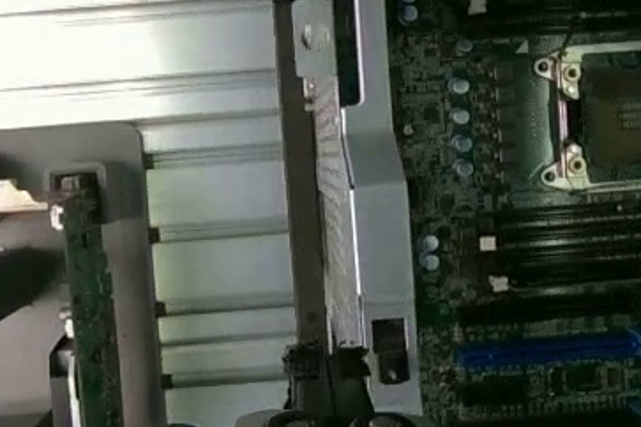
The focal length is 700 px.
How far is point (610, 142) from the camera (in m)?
0.352
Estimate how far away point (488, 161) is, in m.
0.353
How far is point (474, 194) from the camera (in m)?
0.353
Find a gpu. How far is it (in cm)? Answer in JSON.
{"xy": [89, 304], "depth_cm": 30.5}
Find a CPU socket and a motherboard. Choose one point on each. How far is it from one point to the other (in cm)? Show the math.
CPU socket: at (634, 112), depth ≈ 35.2 cm
Motherboard: at (610, 267), depth ≈ 35.3 cm
Gap in the image plane ≈ 8.0 cm
Depth gap = 35.3 - 35.2 = 0.1 cm
Straight-line distance = √(gap in the image plane² + depth gap²) = √(8.0² + 0.1²) = 8.0 cm
